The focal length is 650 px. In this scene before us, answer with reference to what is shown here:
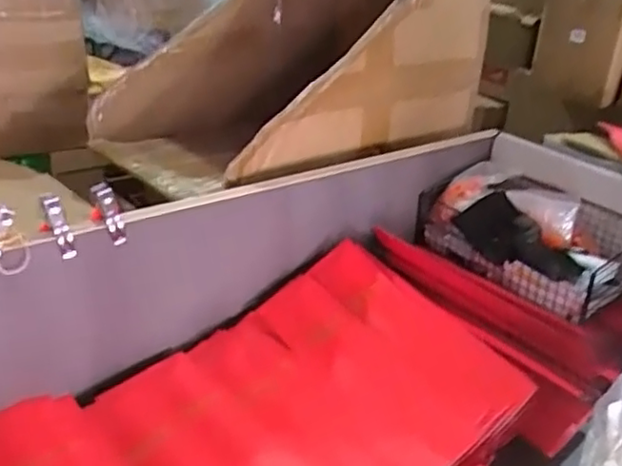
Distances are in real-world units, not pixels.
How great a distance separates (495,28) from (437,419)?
71.51 inches

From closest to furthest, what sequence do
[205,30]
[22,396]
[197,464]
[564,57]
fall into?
[197,464]
[22,396]
[205,30]
[564,57]

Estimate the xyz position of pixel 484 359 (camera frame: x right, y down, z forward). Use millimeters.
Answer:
(174, 128, 646)

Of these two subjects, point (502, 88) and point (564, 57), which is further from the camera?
point (502, 88)

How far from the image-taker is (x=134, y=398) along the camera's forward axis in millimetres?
641

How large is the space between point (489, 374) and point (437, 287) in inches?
5.79

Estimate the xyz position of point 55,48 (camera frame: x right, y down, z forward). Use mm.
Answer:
(-436, -318, 1147)

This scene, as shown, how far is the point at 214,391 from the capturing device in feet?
2.11

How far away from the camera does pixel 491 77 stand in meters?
2.22

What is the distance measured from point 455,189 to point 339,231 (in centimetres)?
18.3

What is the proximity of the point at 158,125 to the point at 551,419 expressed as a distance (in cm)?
77.8

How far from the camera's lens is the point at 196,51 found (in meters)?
1.05

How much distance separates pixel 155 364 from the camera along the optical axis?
2.262 feet

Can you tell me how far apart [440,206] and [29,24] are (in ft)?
2.48

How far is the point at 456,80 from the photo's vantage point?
95.7cm

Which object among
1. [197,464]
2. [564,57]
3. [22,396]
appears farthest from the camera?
[564,57]

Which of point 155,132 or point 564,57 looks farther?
point 564,57

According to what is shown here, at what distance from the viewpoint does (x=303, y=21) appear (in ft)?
3.70

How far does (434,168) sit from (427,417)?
1.289 ft

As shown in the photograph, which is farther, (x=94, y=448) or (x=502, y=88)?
(x=502, y=88)

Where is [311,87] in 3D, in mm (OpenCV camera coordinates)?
(1, -174, 777)

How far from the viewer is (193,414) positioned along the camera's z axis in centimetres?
61.7

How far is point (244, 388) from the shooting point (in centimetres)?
64.3
